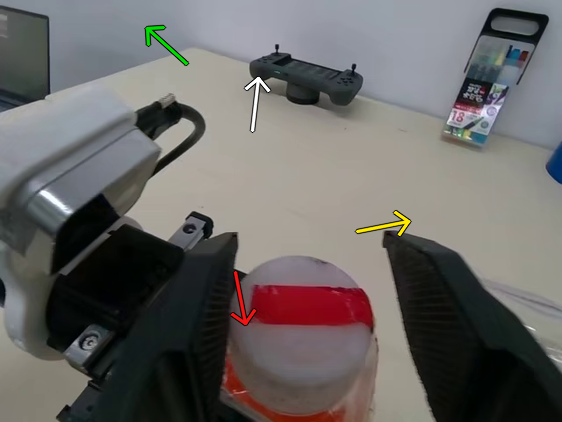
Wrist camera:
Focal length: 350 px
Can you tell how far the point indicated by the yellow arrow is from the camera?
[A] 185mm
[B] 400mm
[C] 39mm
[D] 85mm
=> B
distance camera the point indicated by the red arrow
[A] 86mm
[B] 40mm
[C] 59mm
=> A
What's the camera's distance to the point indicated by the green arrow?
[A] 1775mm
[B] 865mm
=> B
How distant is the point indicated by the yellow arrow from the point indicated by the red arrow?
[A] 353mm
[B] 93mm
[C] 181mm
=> A
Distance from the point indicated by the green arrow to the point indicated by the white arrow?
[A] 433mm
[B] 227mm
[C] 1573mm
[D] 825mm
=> A
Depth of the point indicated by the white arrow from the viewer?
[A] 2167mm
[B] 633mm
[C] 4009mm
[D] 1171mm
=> B
